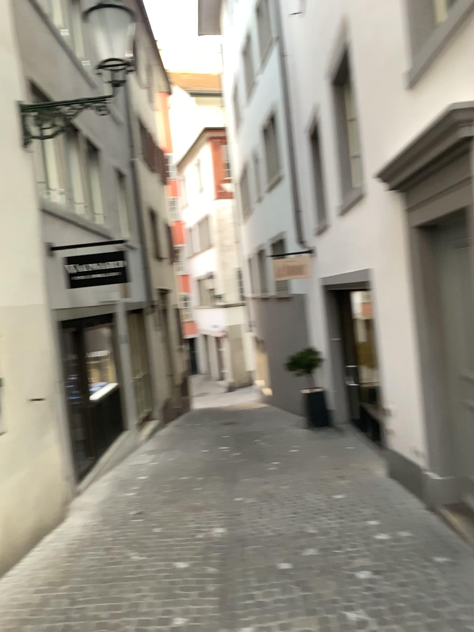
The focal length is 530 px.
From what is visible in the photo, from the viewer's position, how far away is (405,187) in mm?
4336

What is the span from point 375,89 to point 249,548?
397 centimetres

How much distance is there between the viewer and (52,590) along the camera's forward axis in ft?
11.8

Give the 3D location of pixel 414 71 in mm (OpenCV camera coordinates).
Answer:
(1271, -1744, 3805)

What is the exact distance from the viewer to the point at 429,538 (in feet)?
12.8

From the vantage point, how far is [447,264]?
4.16m

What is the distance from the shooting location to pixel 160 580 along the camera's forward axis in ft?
12.0

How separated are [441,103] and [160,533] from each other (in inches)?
155

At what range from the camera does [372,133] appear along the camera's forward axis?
15.7ft

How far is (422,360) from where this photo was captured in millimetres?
4391

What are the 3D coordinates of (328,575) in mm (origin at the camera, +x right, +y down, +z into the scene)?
(595, 1719, 3484)

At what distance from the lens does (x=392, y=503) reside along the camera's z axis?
4.73 metres

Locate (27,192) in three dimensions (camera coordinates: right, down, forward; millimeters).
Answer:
(-1939, -1118, 4867)

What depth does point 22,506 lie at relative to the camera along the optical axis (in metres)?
4.24

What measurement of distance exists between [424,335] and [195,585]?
2595 mm
